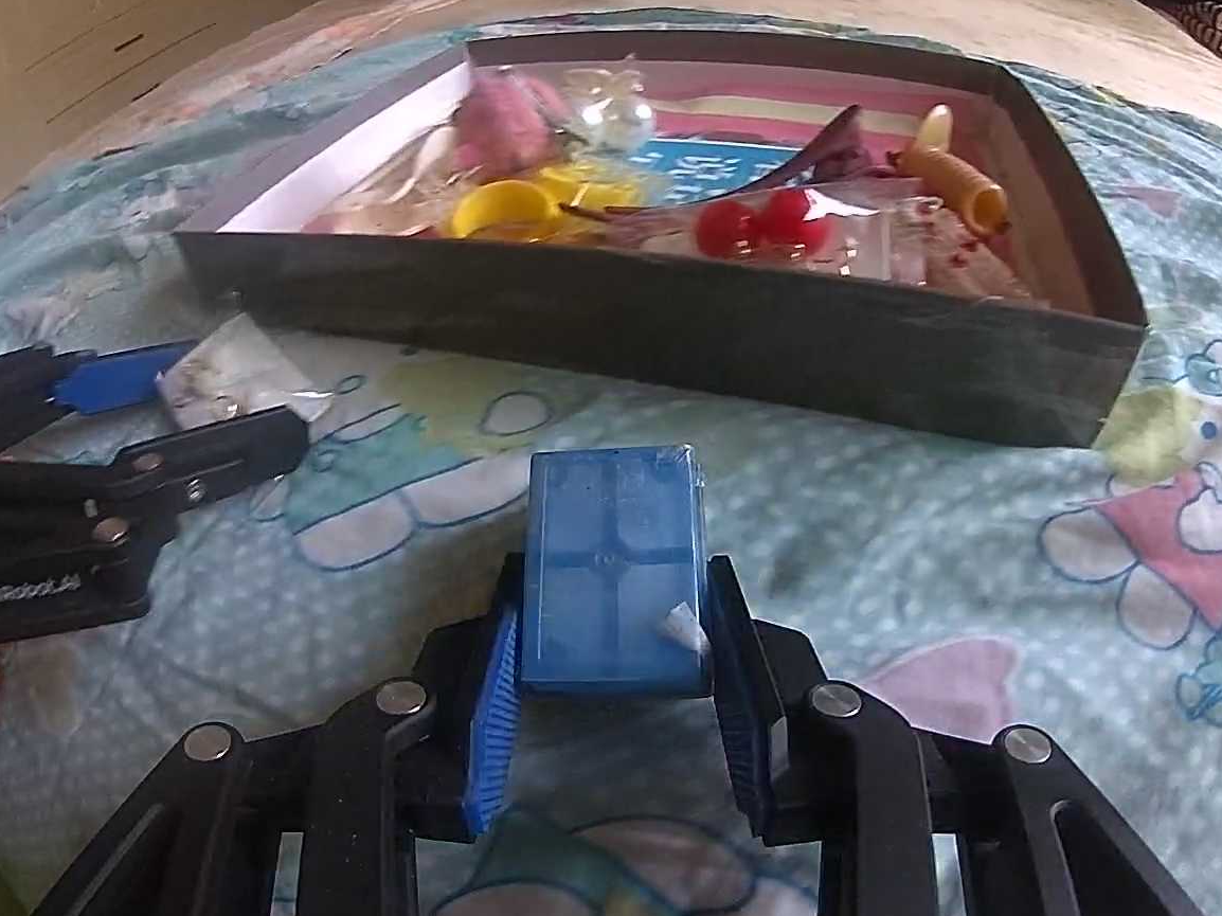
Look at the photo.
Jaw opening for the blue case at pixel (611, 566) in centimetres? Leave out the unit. 2.9
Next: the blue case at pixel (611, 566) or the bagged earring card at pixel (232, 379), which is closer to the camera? blue case
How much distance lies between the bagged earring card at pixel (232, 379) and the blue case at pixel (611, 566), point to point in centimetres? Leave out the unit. 13.6
